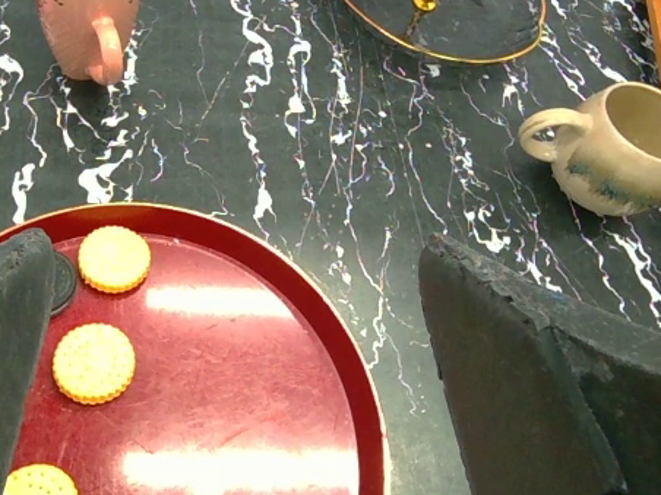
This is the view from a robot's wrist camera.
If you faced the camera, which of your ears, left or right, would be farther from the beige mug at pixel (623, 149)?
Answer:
right
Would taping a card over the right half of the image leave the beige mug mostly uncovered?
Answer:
no
